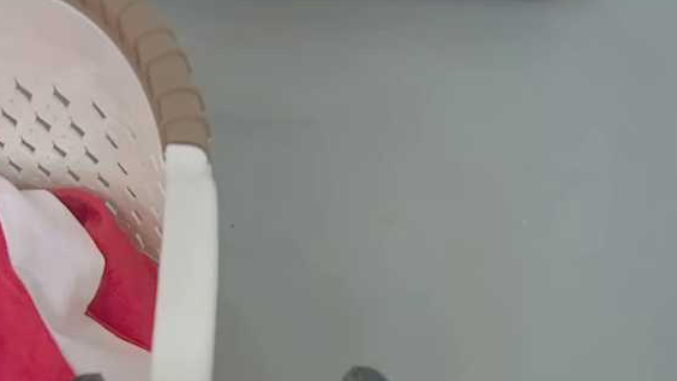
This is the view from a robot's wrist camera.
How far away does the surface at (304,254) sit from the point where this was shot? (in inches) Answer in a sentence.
The surface at (304,254) has a depth from the camera of 10.5 in.
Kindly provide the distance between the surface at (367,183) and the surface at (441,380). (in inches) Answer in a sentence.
The vector from the surface at (367,183) to the surface at (441,380) has a length of 3.6 in.
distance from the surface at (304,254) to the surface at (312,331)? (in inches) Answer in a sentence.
Measured in 3D, the distance from the surface at (304,254) to the surface at (312,331) is 1.4 in.
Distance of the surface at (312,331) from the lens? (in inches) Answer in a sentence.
The distance between the camera and the surface at (312,331) comes out to 10.0 in.
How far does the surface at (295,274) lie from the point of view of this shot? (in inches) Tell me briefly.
The depth of the surface at (295,274) is 10.3 in.
